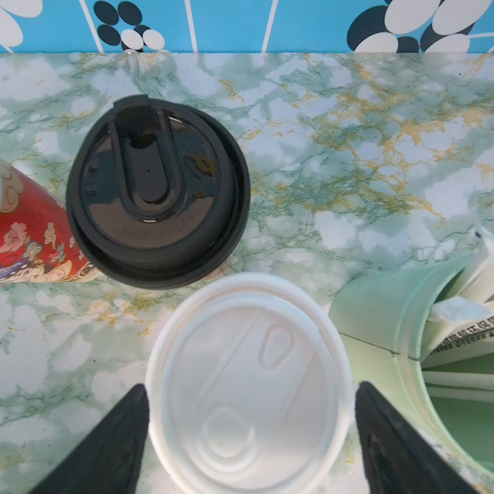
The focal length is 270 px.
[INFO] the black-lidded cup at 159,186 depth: 12.1 centimetres
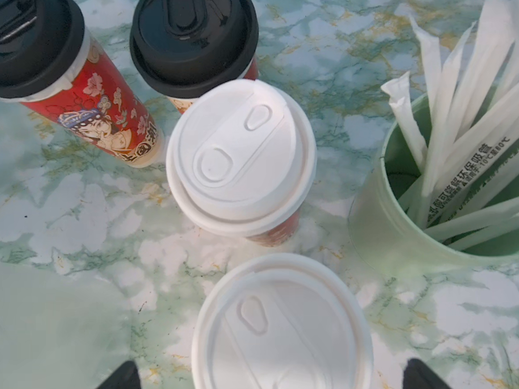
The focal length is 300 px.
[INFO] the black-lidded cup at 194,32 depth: 18.9 centimetres
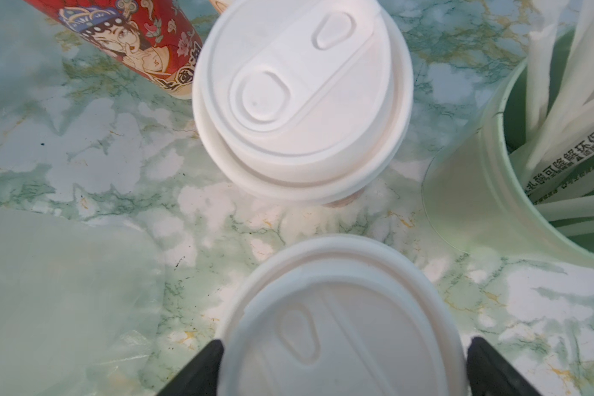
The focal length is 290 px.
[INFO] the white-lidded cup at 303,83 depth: 10.7 centimetres
